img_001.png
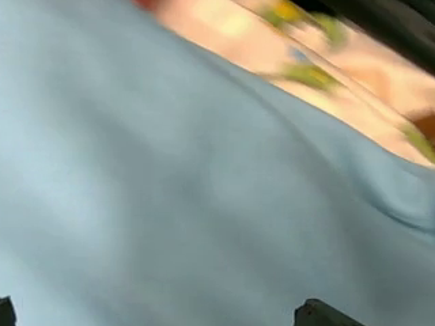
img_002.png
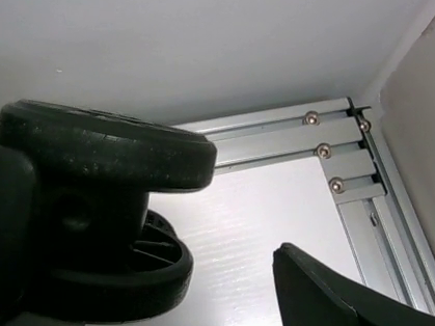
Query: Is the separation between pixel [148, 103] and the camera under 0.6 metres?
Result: Yes.
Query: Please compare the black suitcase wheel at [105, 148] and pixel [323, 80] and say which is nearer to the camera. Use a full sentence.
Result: Weighing the black suitcase wheel at [105, 148] against pixel [323, 80] for camera distance, the nearer is the black suitcase wheel at [105, 148].
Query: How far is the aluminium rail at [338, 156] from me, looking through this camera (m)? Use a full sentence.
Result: The distance between the lens and the aluminium rail at [338, 156] is 0.339 metres.
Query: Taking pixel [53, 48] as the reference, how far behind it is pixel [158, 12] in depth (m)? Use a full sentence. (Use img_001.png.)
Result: With pixel [53, 48] set to zero depth, pixel [158, 12] sits at 0.077 metres.
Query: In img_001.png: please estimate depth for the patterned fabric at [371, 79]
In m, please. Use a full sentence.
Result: The patterned fabric at [371, 79] appears at a camera distance of 0.266 metres.
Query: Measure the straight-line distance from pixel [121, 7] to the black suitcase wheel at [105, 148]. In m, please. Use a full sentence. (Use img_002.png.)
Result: The 3D distance between pixel [121, 7] and the black suitcase wheel at [105, 148] comes to 0.178 metres.
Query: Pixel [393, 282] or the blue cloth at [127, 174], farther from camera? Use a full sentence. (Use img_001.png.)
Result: As for pixel [393, 282] and the blue cloth at [127, 174], the farther away is the blue cloth at [127, 174].
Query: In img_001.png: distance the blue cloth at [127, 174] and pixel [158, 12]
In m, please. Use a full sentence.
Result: From the blue cloth at [127, 174] to pixel [158, 12] it is 0.126 metres.
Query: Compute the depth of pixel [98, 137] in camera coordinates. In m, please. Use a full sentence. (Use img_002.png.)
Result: Pixel [98, 137] has a depth from the camera of 0.083 metres.
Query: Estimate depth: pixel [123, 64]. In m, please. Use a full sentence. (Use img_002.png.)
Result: Pixel [123, 64] appears at a camera distance of 0.274 metres.
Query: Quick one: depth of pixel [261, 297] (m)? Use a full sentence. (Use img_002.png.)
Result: The distance between the lens and pixel [261, 297] is 0.277 metres.
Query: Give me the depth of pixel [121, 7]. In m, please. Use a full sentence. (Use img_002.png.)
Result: Pixel [121, 7] sits 0.237 metres from the camera.
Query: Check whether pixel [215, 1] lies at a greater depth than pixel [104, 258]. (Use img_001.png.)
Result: Yes.
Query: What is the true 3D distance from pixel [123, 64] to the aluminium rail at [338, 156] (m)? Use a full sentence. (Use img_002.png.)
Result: As the crow flies, pixel [123, 64] to the aluminium rail at [338, 156] is 0.183 metres.
